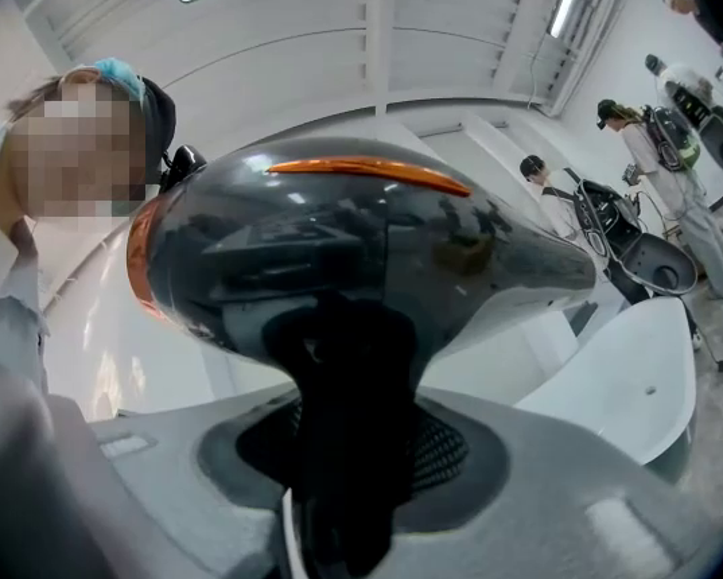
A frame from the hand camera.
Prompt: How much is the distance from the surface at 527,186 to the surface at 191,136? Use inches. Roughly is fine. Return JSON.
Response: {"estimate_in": 112}

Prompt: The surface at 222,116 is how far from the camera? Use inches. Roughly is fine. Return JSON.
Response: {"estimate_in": 39}

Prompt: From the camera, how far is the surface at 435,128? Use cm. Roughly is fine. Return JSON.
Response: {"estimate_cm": 172}

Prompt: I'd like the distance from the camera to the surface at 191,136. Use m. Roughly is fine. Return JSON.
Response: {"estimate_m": 0.96}

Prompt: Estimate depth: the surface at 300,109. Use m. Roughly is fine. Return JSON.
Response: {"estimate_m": 1.18}

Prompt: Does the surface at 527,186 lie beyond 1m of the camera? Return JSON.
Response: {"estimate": true}

